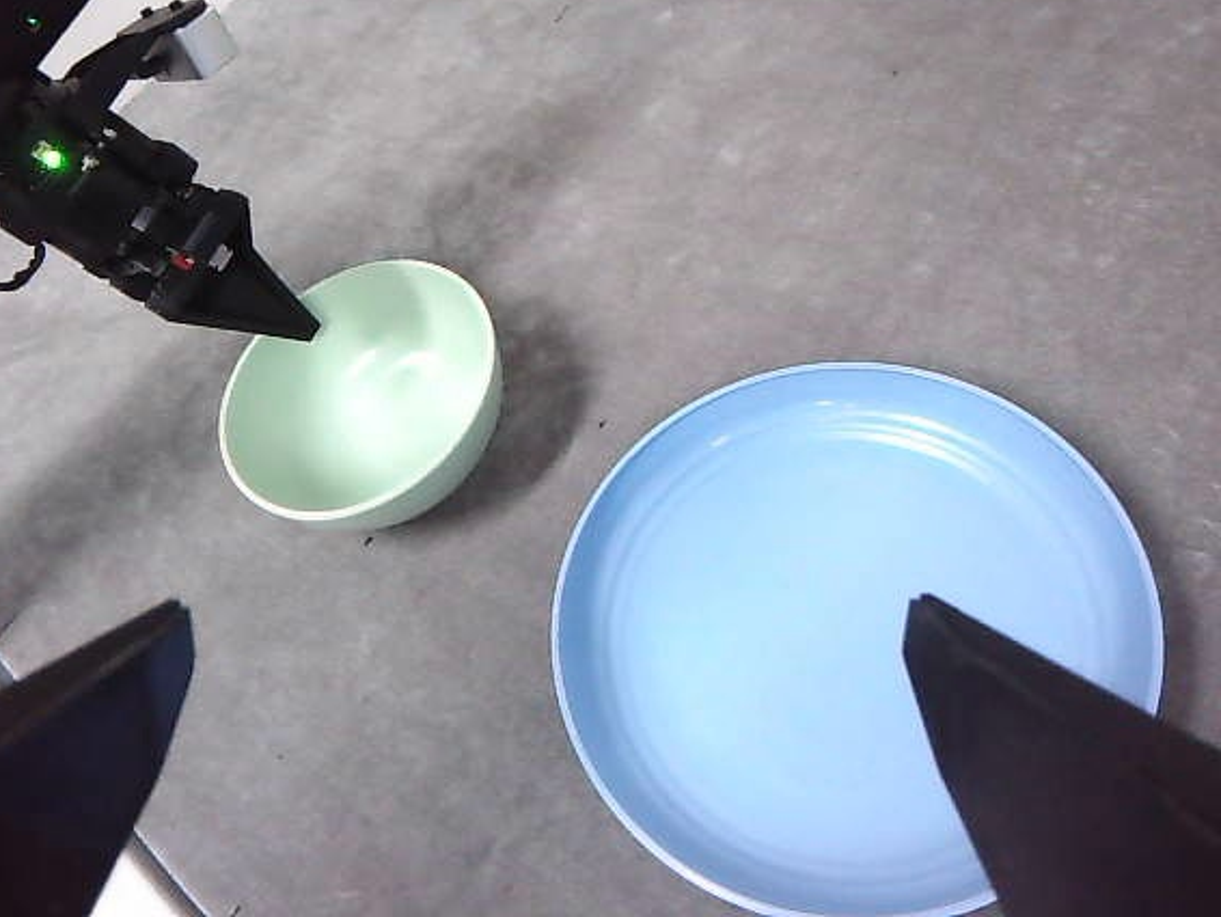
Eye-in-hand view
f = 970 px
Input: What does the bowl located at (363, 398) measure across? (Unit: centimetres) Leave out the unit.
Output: 13.4
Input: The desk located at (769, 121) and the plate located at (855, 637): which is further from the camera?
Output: desk
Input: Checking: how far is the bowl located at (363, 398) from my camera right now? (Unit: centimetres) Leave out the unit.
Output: 49.1
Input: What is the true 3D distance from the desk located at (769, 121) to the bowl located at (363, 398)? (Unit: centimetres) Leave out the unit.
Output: 25.7
